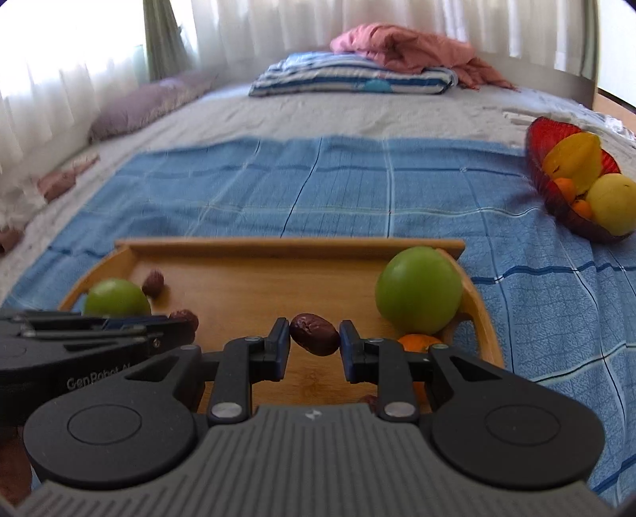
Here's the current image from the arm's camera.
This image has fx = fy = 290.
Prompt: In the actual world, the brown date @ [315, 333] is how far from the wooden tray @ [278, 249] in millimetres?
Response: 150 millimeters

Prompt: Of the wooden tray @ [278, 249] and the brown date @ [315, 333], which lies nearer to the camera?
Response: The brown date

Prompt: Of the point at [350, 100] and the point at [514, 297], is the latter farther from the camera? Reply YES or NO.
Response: NO

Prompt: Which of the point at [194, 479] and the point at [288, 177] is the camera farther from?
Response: The point at [288, 177]

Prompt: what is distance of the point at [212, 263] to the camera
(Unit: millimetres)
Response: 275 millimeters

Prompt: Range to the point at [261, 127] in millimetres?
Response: 630 millimeters

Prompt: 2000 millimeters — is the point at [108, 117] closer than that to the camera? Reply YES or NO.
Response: YES

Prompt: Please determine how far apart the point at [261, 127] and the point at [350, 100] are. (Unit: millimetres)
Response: 288 millimeters

